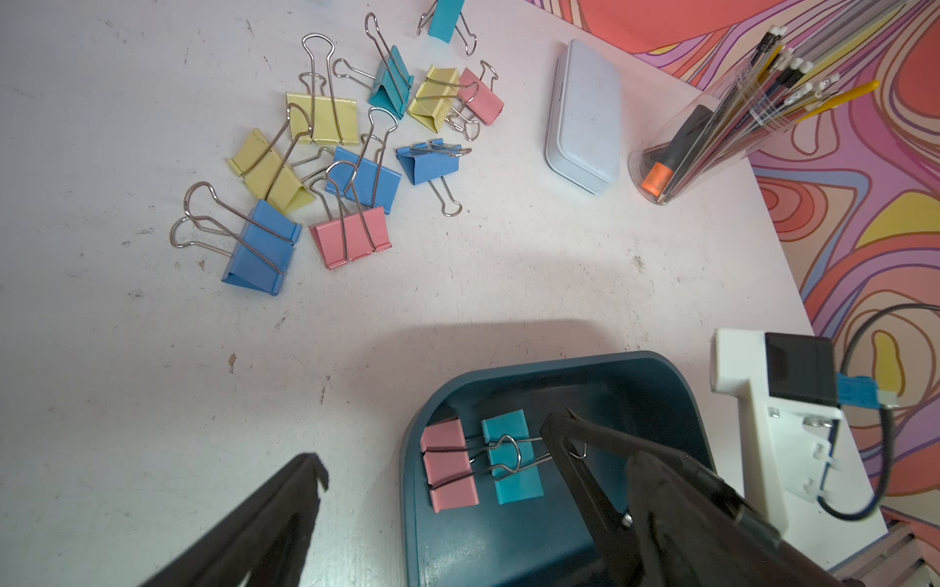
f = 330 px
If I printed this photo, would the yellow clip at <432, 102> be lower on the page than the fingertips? No.
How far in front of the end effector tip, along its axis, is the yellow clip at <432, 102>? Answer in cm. 28 cm more.
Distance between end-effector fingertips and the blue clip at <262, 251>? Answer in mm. 195 mm, roughly.
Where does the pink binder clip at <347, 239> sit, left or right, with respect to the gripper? Left!
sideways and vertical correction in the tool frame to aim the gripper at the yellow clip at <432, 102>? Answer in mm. Move 35 mm left and 94 mm up.
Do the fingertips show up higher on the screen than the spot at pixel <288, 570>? Yes.
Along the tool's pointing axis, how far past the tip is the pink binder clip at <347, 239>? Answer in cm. Around 17 cm to go.
